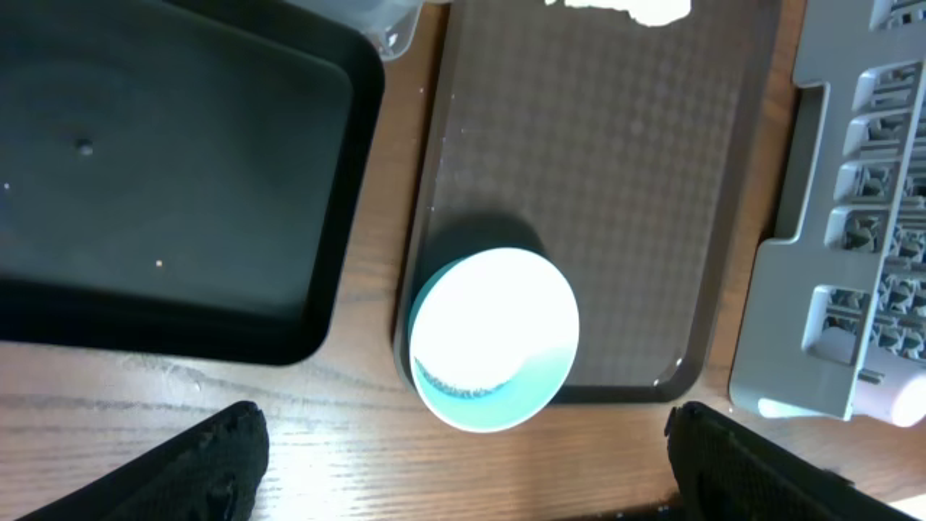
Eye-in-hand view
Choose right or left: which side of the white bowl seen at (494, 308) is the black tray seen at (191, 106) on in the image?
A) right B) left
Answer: B
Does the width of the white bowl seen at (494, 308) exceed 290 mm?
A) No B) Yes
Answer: A
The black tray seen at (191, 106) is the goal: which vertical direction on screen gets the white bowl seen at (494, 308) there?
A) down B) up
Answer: B
